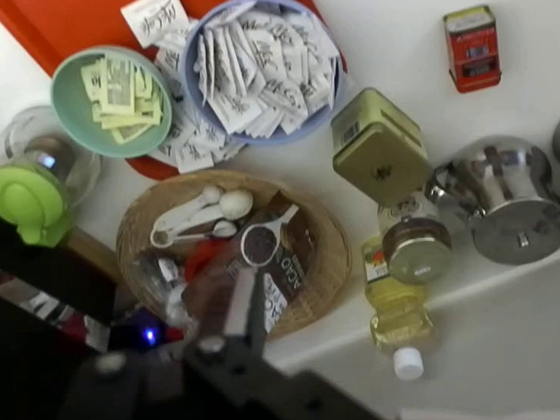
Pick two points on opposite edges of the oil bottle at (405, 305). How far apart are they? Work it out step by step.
True size: about 5.8 cm
Edge pixels: (375, 311), (424, 302)
Apparent size = sqrt((424 - 375)^2 + (311 - 302)^2) = 50 px
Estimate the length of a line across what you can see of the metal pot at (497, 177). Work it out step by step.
True size: about 14.7 cm
Edge pixels: (468, 147), (539, 260)
Apparent size = sqrt((539 - 468)^2 + (260 - 147)^2) = 133 px
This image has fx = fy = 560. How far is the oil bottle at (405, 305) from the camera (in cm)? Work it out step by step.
Distance from the camera = focal length * true size / apparent size = 560 * 5.8 / 50 = 65.0 cm
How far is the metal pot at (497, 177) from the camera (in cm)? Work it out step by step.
Distance from the camera = focal length * true size / apparent size = 560 * 14.7 / 133 = 61.9 cm
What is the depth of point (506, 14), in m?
0.56
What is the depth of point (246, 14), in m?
0.49
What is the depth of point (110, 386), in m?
0.10
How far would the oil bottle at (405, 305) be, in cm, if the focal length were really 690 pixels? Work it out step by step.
Distance from the camera = focal length * true size / apparent size = 690 * 5.8 / 50 = 80.0 cm
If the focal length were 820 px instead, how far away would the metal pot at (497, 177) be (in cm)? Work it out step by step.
Distance from the camera = focal length * true size / apparent size = 820 * 14.7 / 133 = 90.6 cm
